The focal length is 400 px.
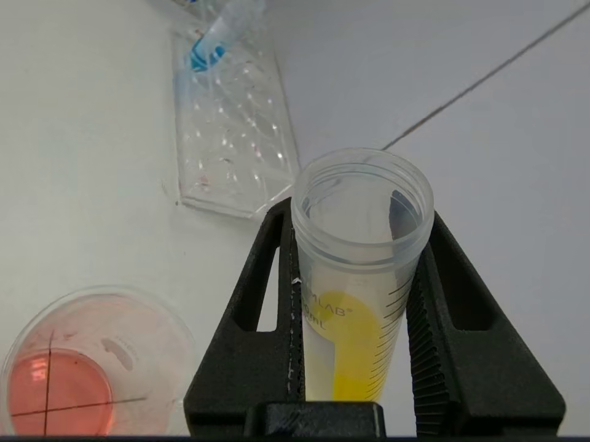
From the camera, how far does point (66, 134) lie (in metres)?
0.326

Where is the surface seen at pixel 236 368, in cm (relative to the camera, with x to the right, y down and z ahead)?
(-1.1, 2.7, 7.3)

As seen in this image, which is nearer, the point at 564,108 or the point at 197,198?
the point at 564,108

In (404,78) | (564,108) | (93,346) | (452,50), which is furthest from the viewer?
(404,78)

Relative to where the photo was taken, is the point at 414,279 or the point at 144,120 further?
the point at 144,120

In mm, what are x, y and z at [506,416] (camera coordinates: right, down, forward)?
(34, 31, 61)

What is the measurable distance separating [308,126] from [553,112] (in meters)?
0.296

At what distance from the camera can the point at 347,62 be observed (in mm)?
496

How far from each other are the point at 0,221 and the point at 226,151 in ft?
0.716

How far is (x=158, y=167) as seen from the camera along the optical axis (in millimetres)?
374

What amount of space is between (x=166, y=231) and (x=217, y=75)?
0.735ft

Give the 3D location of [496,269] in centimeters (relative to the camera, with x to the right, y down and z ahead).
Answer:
(16.7, 4.0, 32.1)

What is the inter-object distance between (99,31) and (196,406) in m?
0.433

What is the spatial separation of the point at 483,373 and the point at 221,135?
408mm

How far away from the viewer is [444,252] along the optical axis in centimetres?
10.0

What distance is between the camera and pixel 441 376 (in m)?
0.072

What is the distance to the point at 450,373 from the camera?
7.1 cm

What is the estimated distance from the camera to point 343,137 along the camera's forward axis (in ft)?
1.567

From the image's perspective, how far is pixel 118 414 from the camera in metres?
0.259

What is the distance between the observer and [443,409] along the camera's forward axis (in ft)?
0.228

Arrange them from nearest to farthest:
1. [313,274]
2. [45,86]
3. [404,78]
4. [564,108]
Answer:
1. [313,274]
2. [564,108]
3. [45,86]
4. [404,78]

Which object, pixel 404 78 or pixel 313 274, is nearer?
pixel 313 274

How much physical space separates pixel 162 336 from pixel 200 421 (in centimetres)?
25.6
